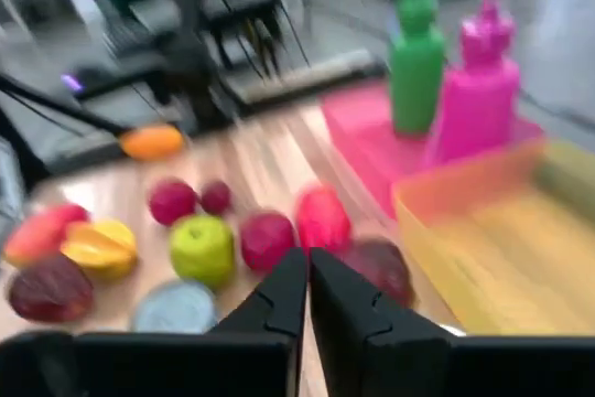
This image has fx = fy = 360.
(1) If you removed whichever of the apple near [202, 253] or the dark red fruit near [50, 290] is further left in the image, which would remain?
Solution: the apple
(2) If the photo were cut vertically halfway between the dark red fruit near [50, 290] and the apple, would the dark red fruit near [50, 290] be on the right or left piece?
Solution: left
